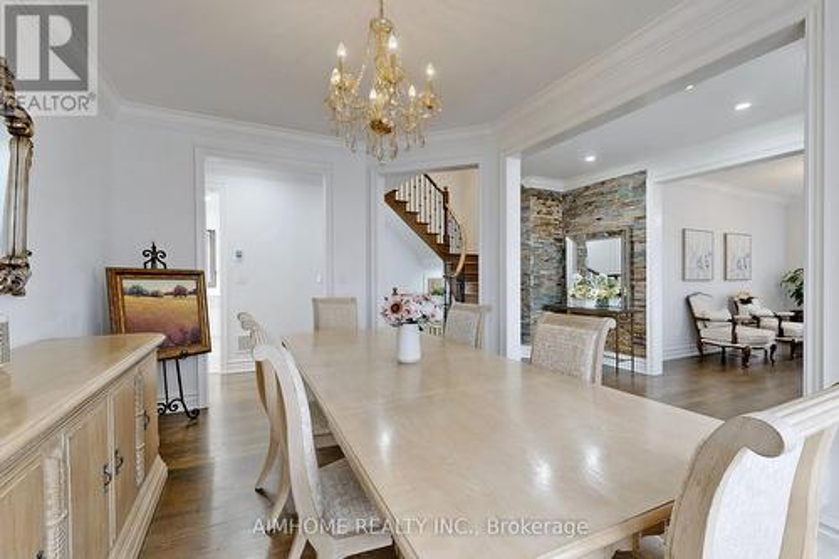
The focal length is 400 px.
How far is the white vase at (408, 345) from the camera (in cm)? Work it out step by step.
Edges: (408, 323), (408, 363)
Actual size: about 20.9 cm
Size in pixels = 363 - 323 = 40 px
Depth = focal length * actual size / size in pixels = 400 * 20.9 / 40 = 209.0 cm
